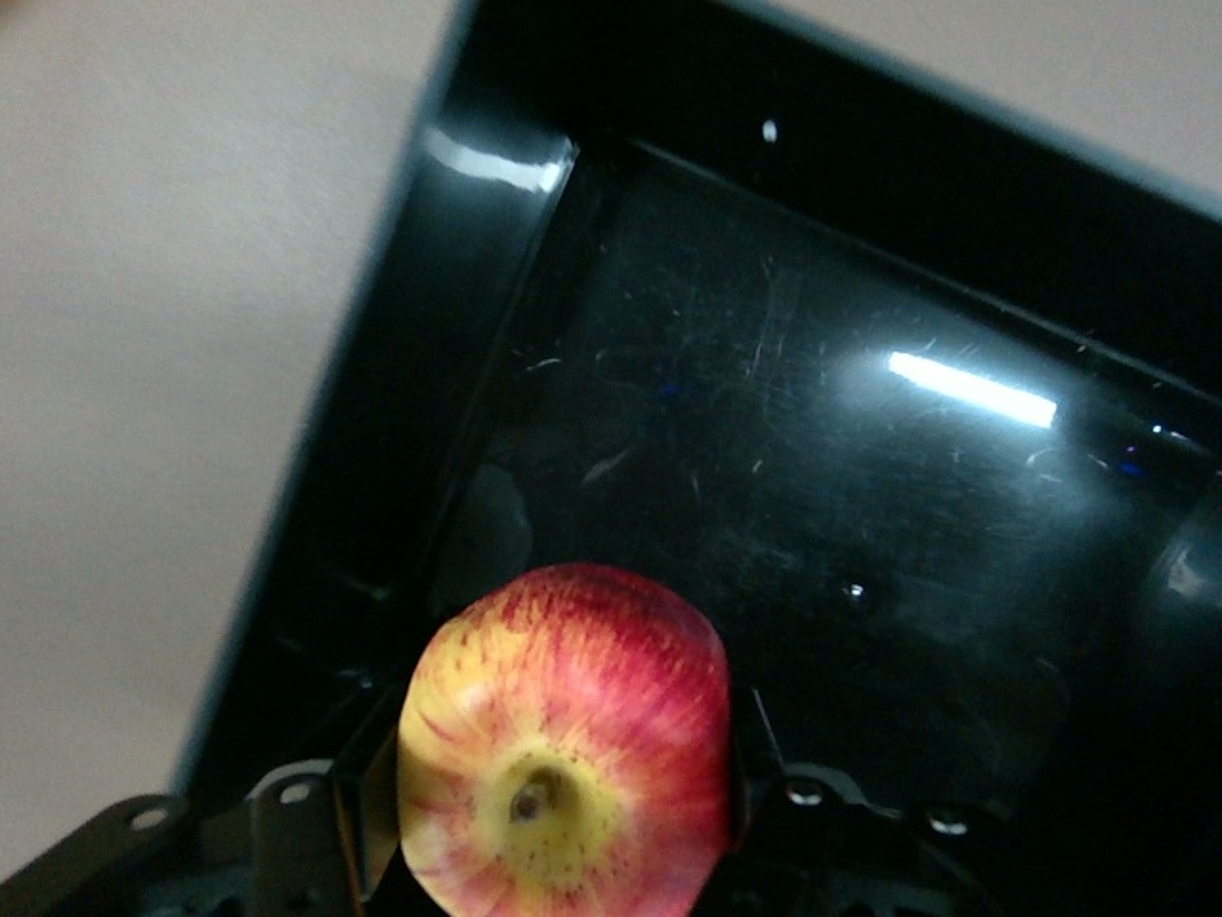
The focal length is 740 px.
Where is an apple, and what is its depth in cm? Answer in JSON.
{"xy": [566, 746], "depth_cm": 12.8}
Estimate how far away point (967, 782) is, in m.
0.26
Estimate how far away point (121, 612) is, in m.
0.29
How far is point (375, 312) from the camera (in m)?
0.17
